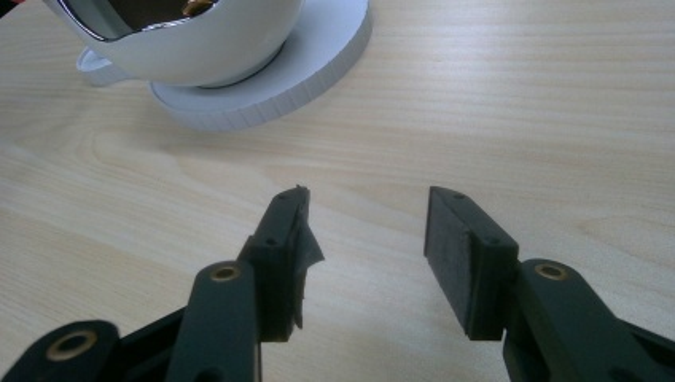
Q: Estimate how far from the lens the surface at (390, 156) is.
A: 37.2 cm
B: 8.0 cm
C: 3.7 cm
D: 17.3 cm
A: D
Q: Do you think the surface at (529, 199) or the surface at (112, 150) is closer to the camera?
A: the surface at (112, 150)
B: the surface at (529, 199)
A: B
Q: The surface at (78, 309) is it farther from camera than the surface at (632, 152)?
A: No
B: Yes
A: B
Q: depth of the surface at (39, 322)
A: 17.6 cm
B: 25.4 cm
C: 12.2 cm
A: A
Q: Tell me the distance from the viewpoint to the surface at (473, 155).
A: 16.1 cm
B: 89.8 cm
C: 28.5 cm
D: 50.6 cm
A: A
